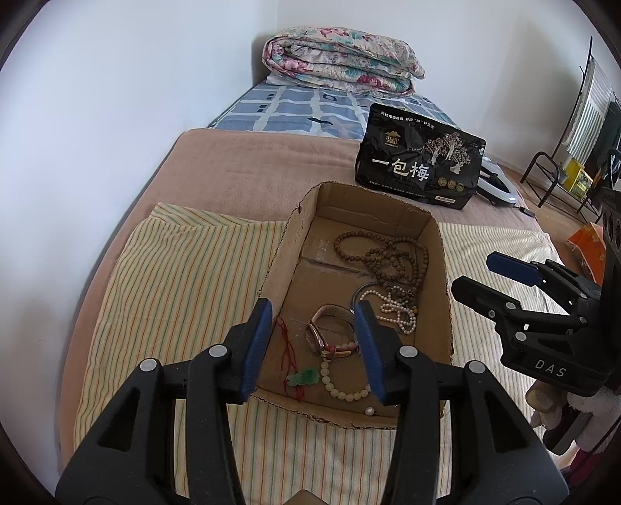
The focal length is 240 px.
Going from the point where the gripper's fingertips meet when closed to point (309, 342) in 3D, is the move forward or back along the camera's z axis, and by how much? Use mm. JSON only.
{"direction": "forward", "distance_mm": 86}

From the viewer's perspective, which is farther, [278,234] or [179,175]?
[179,175]

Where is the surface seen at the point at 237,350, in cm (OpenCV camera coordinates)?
(-2.7, 3.8, 7.8)

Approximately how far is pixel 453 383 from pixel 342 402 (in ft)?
0.54

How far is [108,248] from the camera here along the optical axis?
0.27 metres

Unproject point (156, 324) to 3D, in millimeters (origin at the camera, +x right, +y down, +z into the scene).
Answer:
(-172, 88, 214)

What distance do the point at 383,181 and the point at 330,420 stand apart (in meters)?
0.37

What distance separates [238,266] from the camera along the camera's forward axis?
27.5 centimetres

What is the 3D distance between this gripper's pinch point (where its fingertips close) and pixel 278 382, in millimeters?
119

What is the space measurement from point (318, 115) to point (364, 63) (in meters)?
0.49

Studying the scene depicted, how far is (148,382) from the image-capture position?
55 millimetres

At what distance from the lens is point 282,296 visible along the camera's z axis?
245 millimetres

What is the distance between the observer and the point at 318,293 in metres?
0.27

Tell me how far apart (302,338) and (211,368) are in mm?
173

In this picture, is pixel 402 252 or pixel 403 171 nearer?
pixel 402 252

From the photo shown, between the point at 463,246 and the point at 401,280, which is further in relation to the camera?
the point at 463,246

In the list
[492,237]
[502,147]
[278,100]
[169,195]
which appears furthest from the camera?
[502,147]

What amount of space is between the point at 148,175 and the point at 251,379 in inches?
17.98

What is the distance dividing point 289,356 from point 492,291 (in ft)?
0.60

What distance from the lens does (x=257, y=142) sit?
0.47 meters

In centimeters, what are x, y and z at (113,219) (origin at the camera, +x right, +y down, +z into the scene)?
(-32.3, -4.1, 28.8)

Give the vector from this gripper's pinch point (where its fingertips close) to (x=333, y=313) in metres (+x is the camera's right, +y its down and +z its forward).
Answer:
(0.023, 0.038, 0.116)

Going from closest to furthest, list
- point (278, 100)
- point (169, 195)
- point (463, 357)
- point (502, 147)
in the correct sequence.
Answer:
1. point (463, 357)
2. point (169, 195)
3. point (278, 100)
4. point (502, 147)

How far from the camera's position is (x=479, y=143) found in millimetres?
331

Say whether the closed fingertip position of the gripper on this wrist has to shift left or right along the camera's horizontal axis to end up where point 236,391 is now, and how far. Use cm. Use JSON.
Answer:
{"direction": "left", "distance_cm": 2.4}

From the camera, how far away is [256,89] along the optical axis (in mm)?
860

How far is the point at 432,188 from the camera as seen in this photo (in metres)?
0.39
